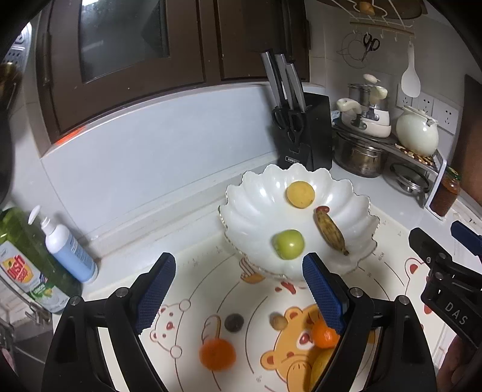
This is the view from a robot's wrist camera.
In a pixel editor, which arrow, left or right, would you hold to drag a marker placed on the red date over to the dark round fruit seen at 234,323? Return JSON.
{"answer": "left"}
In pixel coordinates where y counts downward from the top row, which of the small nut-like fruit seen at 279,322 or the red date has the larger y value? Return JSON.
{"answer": "the small nut-like fruit"}
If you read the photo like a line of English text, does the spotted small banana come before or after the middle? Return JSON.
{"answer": "after"}
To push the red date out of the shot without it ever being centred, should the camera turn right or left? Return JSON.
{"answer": "left"}
